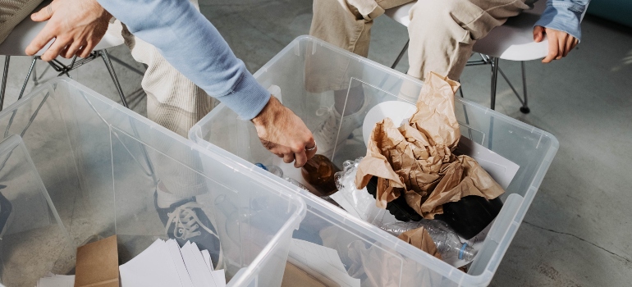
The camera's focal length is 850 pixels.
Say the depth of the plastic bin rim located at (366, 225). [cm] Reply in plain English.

The plastic bin rim located at (366, 225) is at a depth of 184.5 centimeters.

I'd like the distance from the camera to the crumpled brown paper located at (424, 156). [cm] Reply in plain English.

The crumpled brown paper located at (424, 156) has a depth from the camera of 203.1 centimeters.

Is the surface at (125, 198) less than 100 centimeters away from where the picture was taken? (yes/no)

No

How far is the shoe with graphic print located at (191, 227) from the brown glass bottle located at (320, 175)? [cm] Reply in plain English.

The estimated distance from the brown glass bottle located at (320, 175) to the shoe with graphic print located at (191, 227) is 37.4 centimeters.

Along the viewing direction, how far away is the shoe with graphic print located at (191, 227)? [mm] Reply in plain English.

Measured from the camera, the shoe with graphic print located at (191, 227) is 2201 millimeters away.

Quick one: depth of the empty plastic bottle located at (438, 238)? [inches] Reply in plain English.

Measured from the camera, the empty plastic bottle located at (438, 238) is 82.0 inches away.

